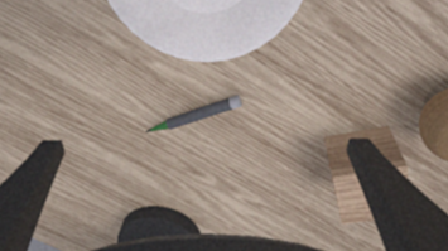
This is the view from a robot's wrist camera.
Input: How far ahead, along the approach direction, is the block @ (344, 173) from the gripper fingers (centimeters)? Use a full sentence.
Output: Depth-wise, along the approach, the block @ (344, 173) lies in front of the fingers by 12.2 cm.
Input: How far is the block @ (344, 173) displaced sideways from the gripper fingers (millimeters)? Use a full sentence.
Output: In the left-right direction, the block @ (344, 173) is displaced from the claw by 106 mm to the right.
